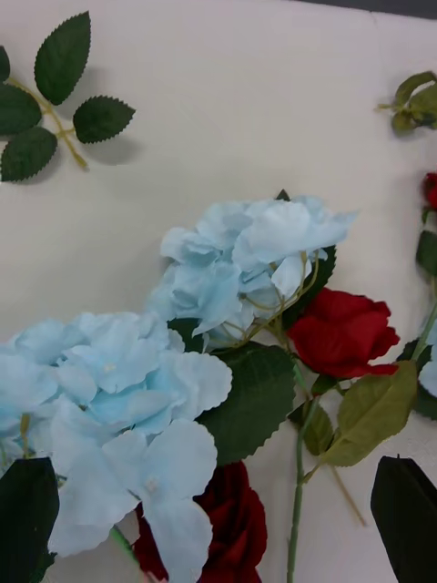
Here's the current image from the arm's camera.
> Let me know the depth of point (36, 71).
0.237 meters
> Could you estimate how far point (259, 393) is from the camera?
0.210 meters
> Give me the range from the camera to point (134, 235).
0.265 meters
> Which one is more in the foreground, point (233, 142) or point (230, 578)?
point (230, 578)
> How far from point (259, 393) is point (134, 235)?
0.144 meters
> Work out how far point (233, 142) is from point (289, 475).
0.280 meters
